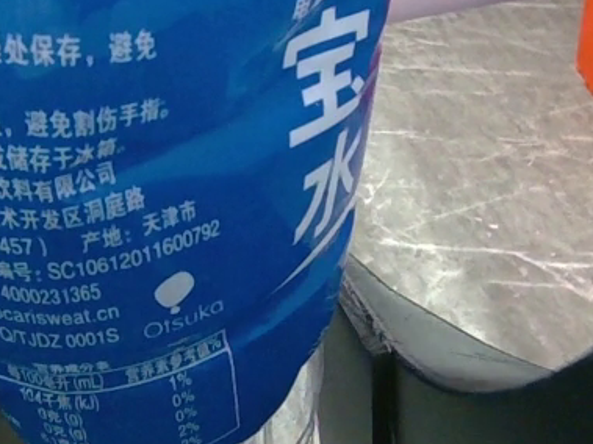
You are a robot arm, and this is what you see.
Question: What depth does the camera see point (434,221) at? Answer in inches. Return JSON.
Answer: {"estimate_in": 23.2}

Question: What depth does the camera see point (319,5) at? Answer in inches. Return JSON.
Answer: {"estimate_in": 2.3}

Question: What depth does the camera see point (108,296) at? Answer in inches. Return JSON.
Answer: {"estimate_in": 2.4}

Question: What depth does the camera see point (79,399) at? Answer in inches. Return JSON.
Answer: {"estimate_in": 2.7}

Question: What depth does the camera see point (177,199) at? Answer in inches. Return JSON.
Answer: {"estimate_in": 2.3}

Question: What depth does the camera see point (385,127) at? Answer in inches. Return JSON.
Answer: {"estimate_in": 26.4}

